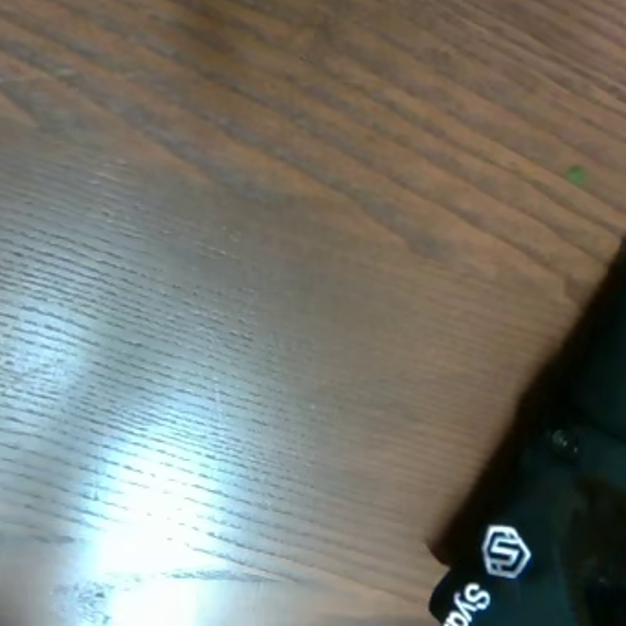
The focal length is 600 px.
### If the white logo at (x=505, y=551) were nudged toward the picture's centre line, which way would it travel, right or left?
Left.

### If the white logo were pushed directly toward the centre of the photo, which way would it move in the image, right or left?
Left.

